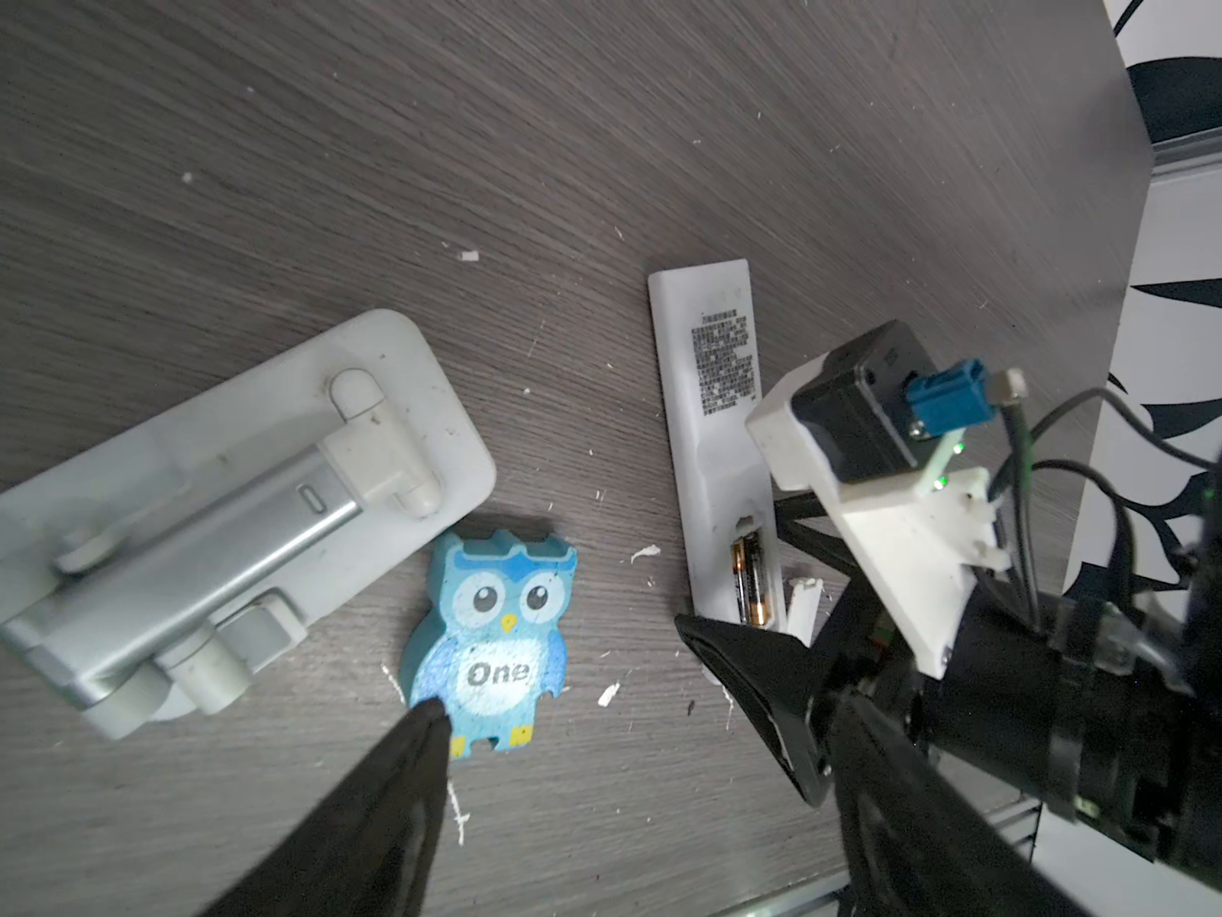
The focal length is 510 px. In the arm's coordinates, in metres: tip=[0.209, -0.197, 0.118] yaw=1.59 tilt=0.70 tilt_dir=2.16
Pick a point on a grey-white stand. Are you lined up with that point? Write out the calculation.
Grey-white stand: at (218, 509)
Spot straight below the gripper: (470, 579)
Error right in the image ~ -0.061 m
Error up in the image ~ 0.031 m
Image right, in the arm's axes = (cos(yaw), sin(yaw)) = (cos(1.59), sin(1.59)) = (-0.019, 1.000)
Image up, in the arm's axes = (-sin(yaw), cos(yaw)) = (-1.000, -0.019)
Move = error right * image right + error up * image up = -0.061 * (-0.019, 1.000) + 0.031 * (-1.000, -0.019) = (-0.030, -0.062) m
Goal = tip + move = (0.209, -0.197) + (-0.030, -0.062) = (0.179, -0.259) m
Length of the move = sqrt((-0.030)**2 + (-0.062)**2) = 0.069 m
Lined up (within 0.02 m)? 0.069 >= 0.02, so no
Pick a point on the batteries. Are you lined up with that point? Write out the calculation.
Batteries: at (748, 579)
Spot straight below the gripper: (470, 579)
Error right in the image ~ 0.129 m
Error up in the image ~ -0.026 m
Image right, in the arm's axes = (cos(yaw), sin(yaw)) = (cos(1.59), sin(1.59)) = (-0.019, 1.000)
Image up, in the arm's axes = (-sin(yaw), cos(yaw)) = (-1.000, -0.019)
Move = error right * image right + error up * image up = 0.129 * (-0.019, 1.000) + (-0.026) * (-1.000, -0.019) = (0.024, 0.129) m
Goal = tip + move = (0.209, -0.197) + (0.024, 0.129) = (0.233, -0.068) m
Length of the move = sqrt(0.024**2 + 0.129**2) = 0.131 m
Lined up (within 0.02 m)? 0.131 >= 0.02, so no
